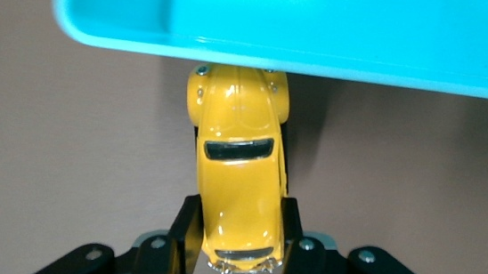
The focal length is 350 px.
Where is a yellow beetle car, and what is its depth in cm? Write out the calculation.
Location: (239, 104)
Edges: (198, 169), (285, 169)
Size in pixels = 285 - 198 = 87 px
Actual size ≈ 3.8 cm
Depth = focal length × actual size / size in pixels = 350 × 3.8 / 87 = 15.3 cm
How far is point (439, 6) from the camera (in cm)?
23.6
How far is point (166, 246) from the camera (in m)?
0.12
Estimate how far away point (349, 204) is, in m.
0.25
